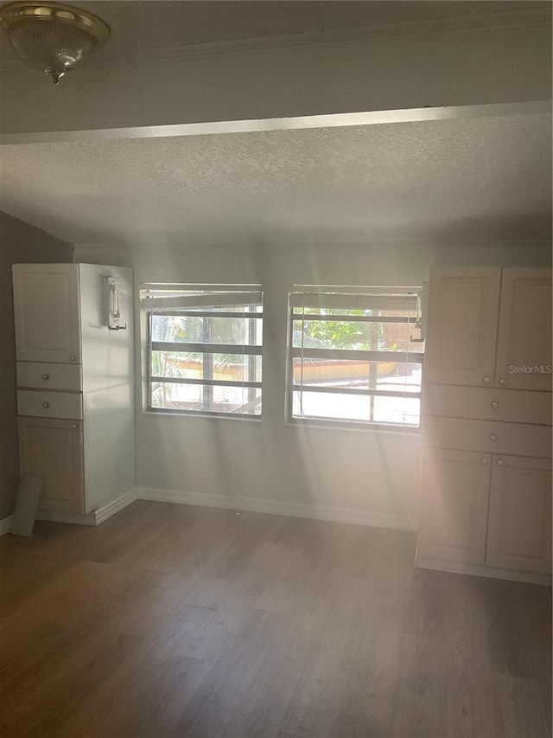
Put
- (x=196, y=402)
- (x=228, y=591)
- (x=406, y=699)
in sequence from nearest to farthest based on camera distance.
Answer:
(x=406, y=699), (x=228, y=591), (x=196, y=402)

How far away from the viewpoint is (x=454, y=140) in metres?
2.23

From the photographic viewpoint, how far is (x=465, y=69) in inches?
67.6

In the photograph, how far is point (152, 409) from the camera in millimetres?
4520

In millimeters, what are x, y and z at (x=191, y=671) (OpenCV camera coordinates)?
(-358, 1274, 2416)

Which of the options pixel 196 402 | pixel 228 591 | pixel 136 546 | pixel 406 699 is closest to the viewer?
pixel 406 699

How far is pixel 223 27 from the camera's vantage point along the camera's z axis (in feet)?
5.60

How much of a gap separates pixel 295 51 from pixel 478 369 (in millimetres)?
2024

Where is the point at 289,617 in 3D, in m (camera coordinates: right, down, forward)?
(0.06, 1.24, 2.86)

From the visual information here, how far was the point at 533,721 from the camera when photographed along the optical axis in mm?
2162

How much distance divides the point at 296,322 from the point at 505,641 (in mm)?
2338

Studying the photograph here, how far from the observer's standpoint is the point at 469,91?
172 cm

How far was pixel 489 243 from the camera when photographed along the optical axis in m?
3.64

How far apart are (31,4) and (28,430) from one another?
2.97 m

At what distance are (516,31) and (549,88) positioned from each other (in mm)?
189

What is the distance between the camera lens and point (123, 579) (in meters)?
3.22

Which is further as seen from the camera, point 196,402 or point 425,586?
point 196,402

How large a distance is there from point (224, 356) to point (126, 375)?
76 centimetres

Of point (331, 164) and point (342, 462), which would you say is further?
point (342, 462)

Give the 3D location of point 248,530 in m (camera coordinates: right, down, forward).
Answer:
(-0.19, 1.10, 3.91)

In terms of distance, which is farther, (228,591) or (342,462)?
(342,462)

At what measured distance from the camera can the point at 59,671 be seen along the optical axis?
241cm

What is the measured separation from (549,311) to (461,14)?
1.84 m
